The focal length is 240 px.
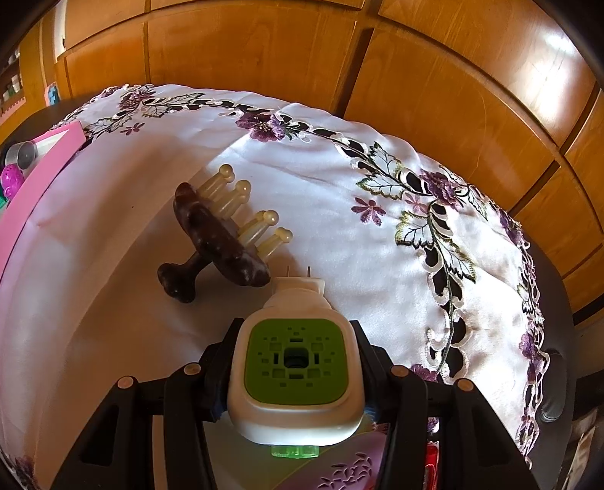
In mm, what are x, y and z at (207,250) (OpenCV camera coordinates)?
(-35, 2, 83)

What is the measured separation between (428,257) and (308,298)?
12.5 cm

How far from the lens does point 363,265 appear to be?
15.3cm

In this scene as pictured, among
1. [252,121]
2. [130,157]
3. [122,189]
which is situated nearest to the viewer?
[122,189]

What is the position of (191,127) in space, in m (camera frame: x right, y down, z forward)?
(-0.112, -0.124, 0.200)

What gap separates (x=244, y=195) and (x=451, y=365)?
167mm

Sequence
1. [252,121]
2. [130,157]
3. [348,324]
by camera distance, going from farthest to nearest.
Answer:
1. [252,121]
2. [130,157]
3. [348,324]

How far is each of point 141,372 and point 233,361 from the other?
2.48 inches

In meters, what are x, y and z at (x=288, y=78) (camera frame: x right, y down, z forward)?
(-0.018, -0.257, 0.293)

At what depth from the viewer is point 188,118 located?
210mm

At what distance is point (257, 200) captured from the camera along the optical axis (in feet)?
0.535

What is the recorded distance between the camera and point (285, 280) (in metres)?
0.114

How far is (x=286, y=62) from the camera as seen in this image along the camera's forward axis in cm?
27.2

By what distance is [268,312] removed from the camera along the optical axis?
88 millimetres

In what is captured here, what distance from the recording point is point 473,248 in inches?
7.58

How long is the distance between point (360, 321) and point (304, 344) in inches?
2.51

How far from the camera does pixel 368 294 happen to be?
5.58 inches

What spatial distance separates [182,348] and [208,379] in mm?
44

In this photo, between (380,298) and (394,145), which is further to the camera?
(394,145)

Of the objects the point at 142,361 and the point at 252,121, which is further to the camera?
the point at 252,121

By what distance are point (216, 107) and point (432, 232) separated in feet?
0.892

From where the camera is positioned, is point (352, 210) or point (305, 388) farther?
point (352, 210)

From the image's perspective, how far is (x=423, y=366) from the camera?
0.120 metres
